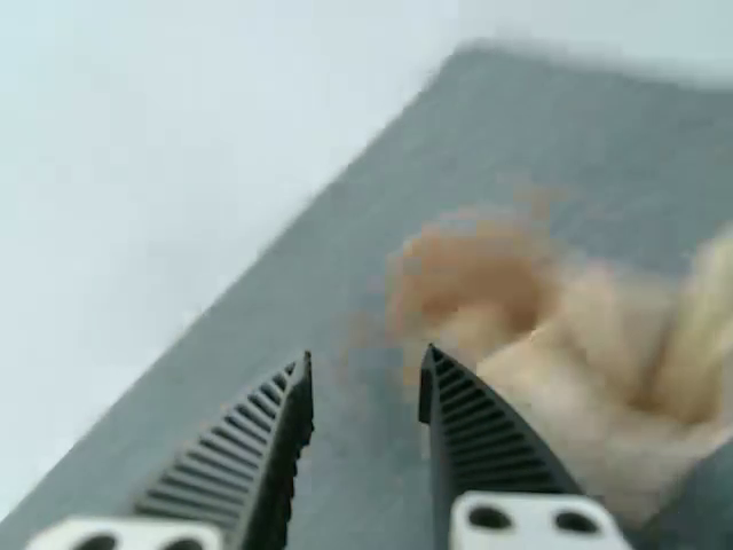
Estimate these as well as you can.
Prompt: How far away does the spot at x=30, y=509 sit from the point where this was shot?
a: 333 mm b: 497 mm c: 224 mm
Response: a

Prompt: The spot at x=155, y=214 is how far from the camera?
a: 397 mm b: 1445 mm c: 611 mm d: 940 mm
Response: a

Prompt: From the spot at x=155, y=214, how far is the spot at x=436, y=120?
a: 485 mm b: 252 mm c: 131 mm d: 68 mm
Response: b

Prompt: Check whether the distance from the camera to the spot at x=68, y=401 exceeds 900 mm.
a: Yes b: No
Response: b

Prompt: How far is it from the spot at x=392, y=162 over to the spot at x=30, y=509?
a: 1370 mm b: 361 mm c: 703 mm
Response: b

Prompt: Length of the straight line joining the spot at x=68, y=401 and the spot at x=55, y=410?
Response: 9 mm

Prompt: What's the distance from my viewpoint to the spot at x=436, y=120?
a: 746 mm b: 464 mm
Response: b

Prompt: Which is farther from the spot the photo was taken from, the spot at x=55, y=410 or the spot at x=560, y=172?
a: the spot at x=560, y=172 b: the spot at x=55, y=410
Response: a

